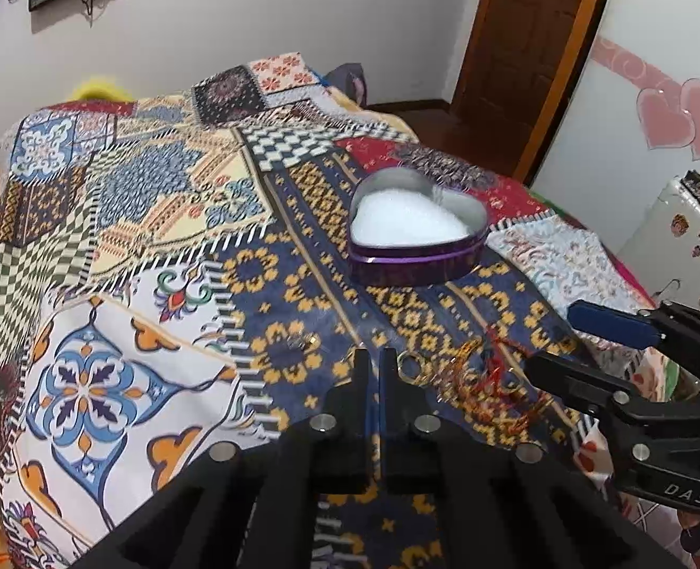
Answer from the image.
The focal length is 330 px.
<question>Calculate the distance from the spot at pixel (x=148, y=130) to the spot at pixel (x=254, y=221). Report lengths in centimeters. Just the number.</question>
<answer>37.0</answer>
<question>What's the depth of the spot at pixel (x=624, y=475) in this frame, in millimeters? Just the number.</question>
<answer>59</answer>
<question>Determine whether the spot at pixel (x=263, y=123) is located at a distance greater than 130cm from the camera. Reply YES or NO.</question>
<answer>NO</answer>
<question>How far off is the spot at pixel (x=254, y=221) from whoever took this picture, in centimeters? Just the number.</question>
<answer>24.9</answer>
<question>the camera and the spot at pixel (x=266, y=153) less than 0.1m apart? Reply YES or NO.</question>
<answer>NO</answer>
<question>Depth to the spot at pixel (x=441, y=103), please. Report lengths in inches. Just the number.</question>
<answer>76.0</answer>
